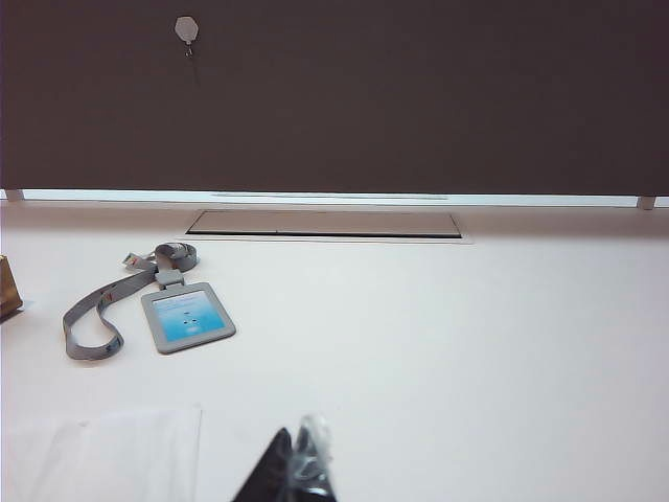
How far does the ID card sit to either side of the jaws? In cm, please. Answer in a sentence.

Compared with the fingertips, the ID card sits off to the side by 14.2 cm left.

Forward gap along the approach axis between gripper tips and the ID card? In cm, please. Answer in a sentence.

The approach depth from the fingertips to the ID card is about 28.4 cm.

